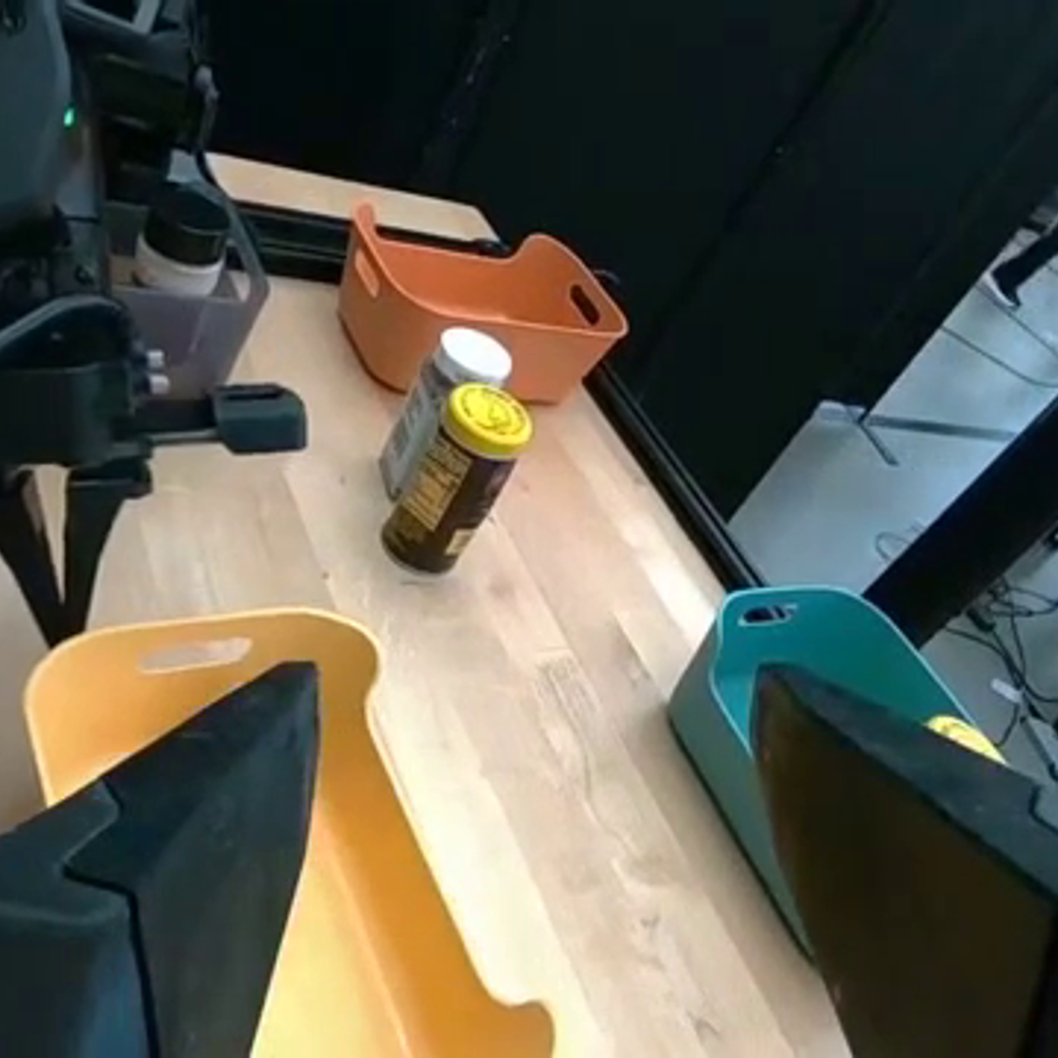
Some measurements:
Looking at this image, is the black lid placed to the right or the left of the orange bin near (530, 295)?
left

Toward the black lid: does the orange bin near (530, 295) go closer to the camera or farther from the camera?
closer

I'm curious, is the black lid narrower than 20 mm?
nope

